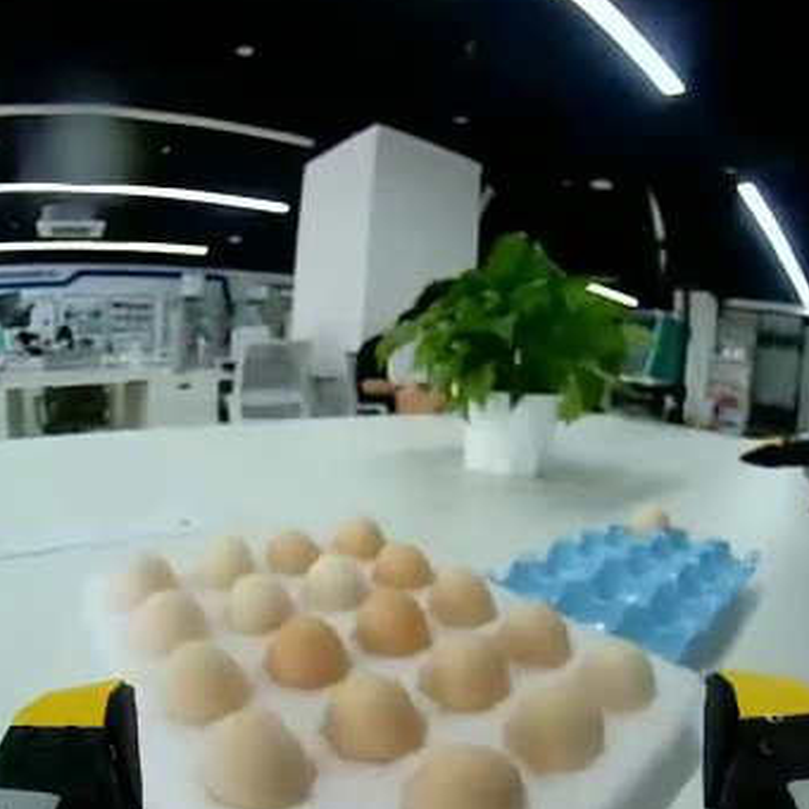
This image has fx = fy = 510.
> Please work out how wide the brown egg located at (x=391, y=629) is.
That'd be about 3.5cm.
